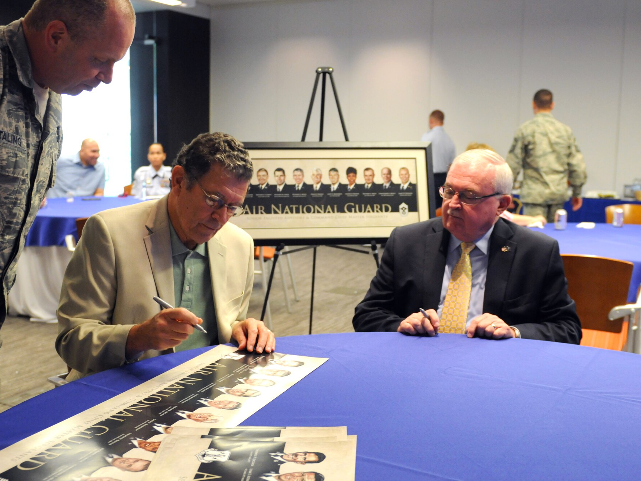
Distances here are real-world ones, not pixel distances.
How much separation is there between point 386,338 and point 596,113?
25.9ft

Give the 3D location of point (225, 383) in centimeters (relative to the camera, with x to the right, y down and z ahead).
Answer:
(-21, 32, 128)

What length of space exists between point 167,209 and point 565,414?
1.17 m

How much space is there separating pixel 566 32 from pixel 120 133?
25.1 feet

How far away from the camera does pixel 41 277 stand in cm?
466

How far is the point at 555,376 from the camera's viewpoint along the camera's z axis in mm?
1376

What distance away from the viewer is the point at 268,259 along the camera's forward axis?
5253mm

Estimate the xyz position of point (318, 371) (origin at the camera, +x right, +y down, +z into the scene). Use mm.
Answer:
(-5, 310, 1371)

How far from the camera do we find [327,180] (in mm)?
3182

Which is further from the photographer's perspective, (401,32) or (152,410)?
(401,32)

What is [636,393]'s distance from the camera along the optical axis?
1.28 meters

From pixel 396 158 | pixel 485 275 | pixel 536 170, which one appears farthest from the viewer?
pixel 536 170

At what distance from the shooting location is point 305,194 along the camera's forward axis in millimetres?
3146

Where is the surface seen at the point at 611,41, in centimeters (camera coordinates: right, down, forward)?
(406, -277, 810)

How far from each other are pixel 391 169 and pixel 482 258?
1205 millimetres

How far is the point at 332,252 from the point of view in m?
8.69

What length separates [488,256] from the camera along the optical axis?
211 centimetres

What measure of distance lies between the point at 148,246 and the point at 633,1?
28.0ft

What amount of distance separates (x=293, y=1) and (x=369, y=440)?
10280mm

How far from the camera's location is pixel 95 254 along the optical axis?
1.53 metres

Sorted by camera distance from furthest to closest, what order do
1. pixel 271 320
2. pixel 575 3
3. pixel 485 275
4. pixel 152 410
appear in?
pixel 575 3, pixel 271 320, pixel 485 275, pixel 152 410

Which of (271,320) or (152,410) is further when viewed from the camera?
(271,320)

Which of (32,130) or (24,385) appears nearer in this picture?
(32,130)
